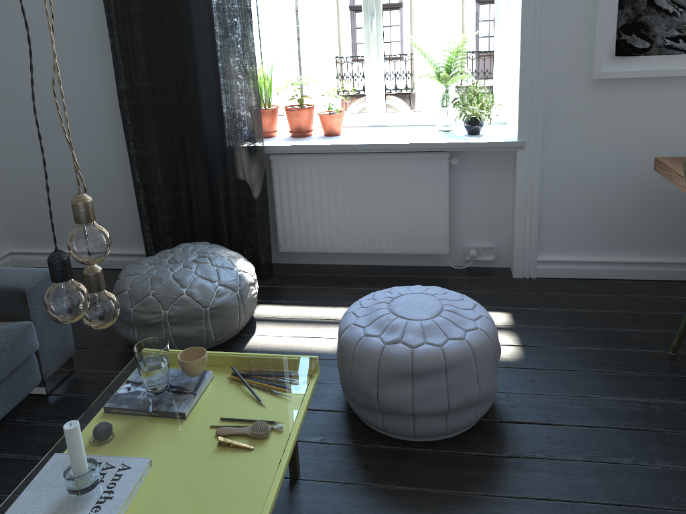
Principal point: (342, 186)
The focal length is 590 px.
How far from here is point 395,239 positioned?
3349mm

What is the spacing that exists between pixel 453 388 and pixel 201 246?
4.87ft

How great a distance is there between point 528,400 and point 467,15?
214cm

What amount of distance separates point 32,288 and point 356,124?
80.2 inches

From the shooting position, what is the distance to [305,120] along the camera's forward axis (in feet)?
11.2

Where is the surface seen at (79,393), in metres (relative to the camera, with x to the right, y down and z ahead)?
(-1.08, 0.85, 2.41)

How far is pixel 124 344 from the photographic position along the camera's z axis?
2780 millimetres

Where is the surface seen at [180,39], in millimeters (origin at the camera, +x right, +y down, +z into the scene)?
(-845, -768, 3067)

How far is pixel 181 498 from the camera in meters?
10.0

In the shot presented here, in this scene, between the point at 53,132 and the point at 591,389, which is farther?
the point at 53,132

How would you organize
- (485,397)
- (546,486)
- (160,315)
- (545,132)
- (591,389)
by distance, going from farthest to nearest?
(545,132), (160,315), (591,389), (485,397), (546,486)

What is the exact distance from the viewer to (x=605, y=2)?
2.79 metres

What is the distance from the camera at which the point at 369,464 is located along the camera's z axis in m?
1.95

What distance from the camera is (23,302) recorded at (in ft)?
7.47

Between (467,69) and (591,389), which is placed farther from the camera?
(467,69)

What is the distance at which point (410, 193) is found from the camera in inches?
128

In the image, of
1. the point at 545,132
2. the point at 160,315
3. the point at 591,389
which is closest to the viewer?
the point at 591,389

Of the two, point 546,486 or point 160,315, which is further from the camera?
point 160,315

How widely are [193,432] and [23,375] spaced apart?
9311 mm

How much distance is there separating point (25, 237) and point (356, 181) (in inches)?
85.0

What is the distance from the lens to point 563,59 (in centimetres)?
292

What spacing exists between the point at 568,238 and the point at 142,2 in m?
2.56

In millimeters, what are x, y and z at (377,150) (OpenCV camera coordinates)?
(186, -193, 3175)
